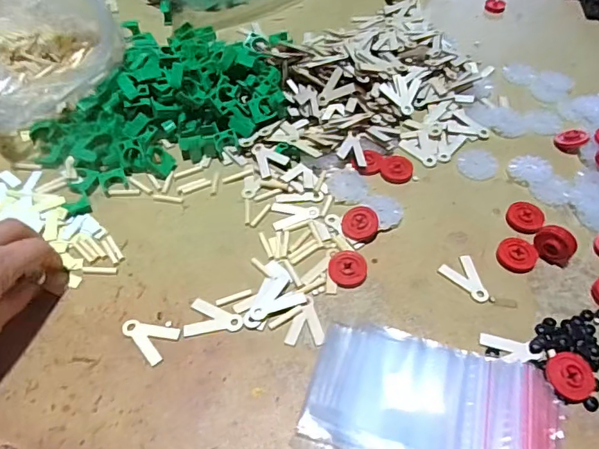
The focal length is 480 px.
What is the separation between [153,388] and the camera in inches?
13.94

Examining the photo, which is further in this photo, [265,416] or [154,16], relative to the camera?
[154,16]

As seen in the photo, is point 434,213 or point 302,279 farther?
point 434,213

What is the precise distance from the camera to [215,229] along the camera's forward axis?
1.452 ft

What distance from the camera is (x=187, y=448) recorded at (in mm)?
326

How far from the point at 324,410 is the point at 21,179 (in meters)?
0.369

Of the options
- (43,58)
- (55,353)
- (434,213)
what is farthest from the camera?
(43,58)

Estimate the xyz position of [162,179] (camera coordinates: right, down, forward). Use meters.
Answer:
(-0.135, -0.044, 0.481)

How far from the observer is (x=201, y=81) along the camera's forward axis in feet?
1.626

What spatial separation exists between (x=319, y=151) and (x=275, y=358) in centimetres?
20.2

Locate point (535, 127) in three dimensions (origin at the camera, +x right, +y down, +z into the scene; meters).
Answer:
(0.255, -0.104, 0.513)

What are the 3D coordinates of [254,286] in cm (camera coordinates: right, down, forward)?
(-3.7, 5.1, 40.1)

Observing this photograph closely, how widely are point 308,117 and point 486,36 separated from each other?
0.295m

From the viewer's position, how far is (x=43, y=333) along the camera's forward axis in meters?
0.383

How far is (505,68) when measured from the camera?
1.908ft

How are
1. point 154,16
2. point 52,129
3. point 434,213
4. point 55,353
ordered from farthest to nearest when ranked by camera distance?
point 154,16, point 52,129, point 434,213, point 55,353

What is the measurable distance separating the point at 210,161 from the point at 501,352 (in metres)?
0.321

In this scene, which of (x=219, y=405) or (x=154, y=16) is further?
(x=154, y=16)

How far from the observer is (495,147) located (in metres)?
0.497

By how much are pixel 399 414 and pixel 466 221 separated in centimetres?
19.4

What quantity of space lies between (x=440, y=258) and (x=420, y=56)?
0.844 ft

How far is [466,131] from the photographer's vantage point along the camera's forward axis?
20.06 inches

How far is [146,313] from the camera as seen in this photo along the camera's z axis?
15.40 inches
